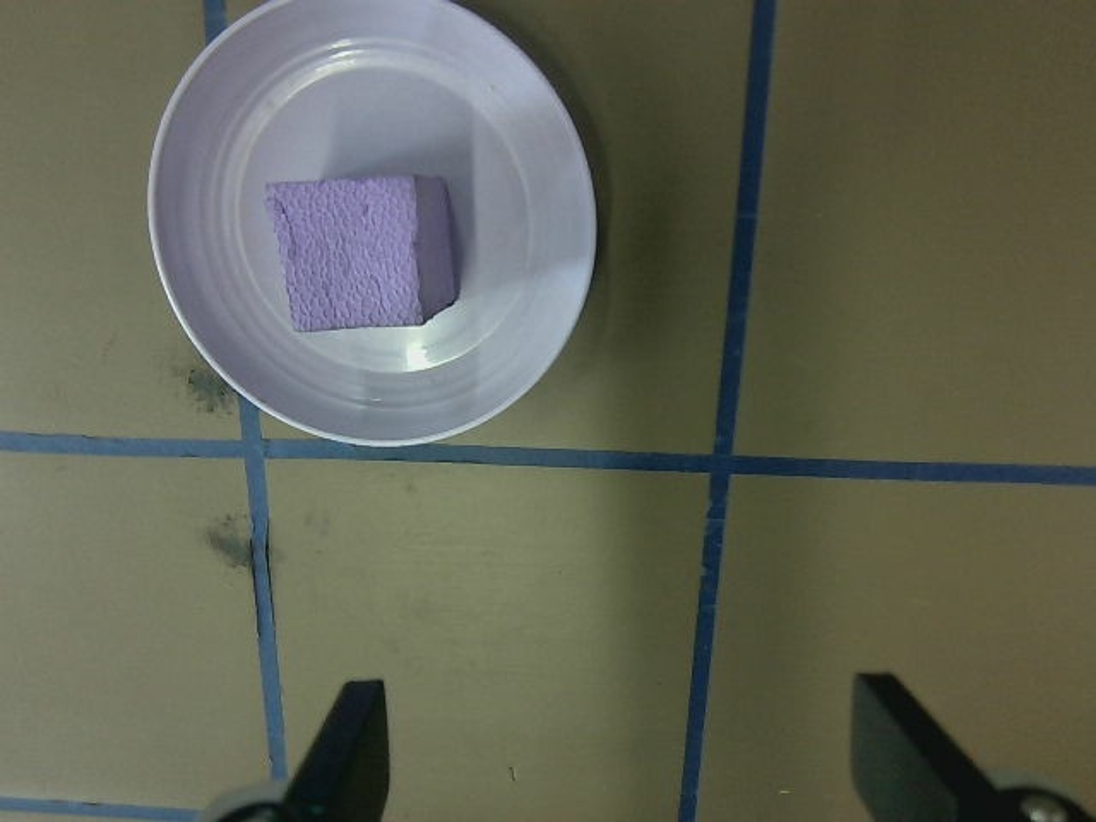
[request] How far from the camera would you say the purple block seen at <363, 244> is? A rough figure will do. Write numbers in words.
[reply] Thirty-one centimetres
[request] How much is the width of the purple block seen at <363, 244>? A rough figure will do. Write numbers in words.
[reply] Seven centimetres
